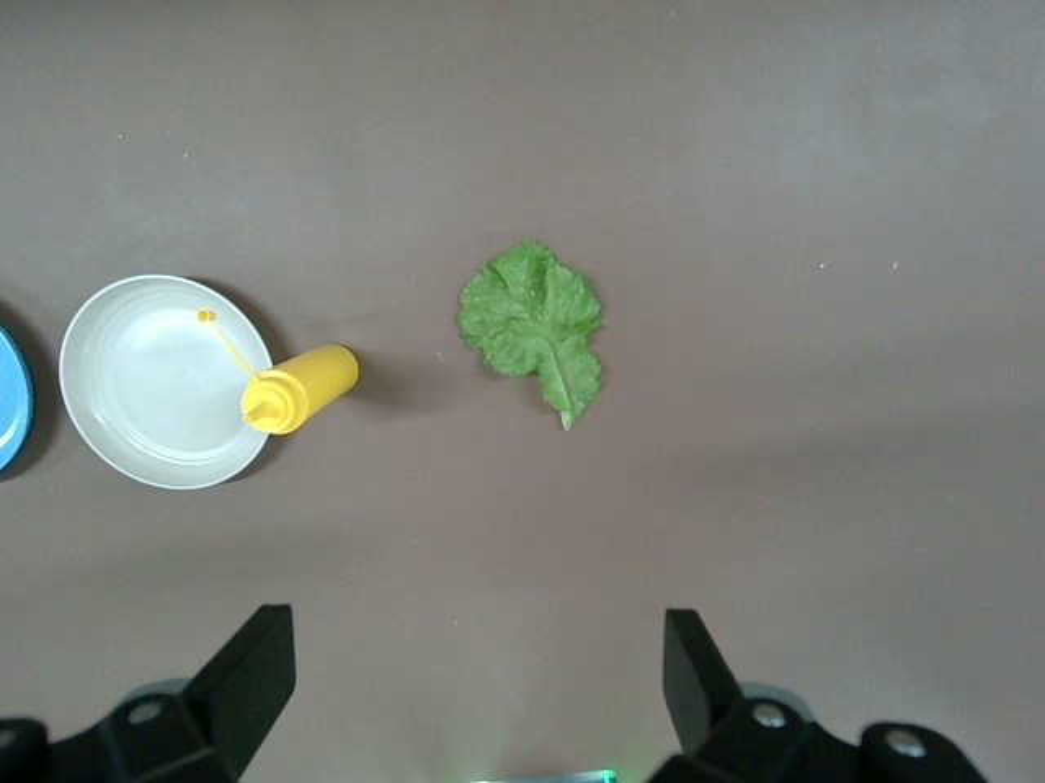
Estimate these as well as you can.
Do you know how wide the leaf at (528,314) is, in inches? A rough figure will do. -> 6 inches
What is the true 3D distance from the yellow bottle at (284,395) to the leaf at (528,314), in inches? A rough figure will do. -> 9 inches
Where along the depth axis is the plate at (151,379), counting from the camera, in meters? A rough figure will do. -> 0.59 meters
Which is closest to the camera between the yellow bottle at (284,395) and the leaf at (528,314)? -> The yellow bottle
